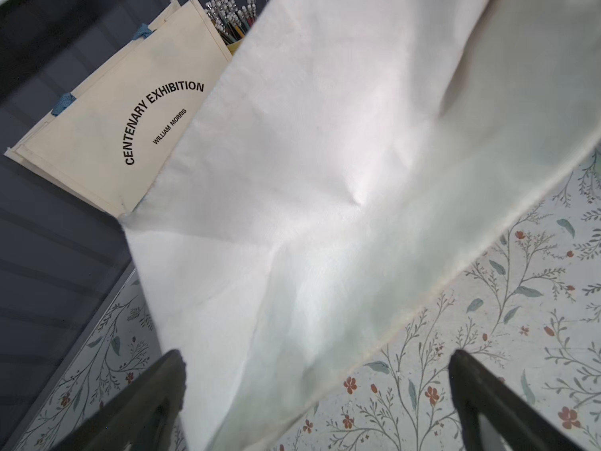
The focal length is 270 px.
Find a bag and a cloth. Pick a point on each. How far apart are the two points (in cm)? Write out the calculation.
Bag: at (98, 149), depth: about 40.0 cm
Cloth: at (340, 181), depth: about 15.2 cm
Difference in the image plane: about 34.6 cm
Depth difference = 40.0 - 15.2 = 24.8 cm
Straight-line distance = sqrt(difference in the image plane^2 + depth difference^2) = sqrt(34.6^2 + 24.8^2) = 42.6 cm
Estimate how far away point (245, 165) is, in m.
0.148
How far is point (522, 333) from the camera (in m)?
0.323
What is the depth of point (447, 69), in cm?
12.0
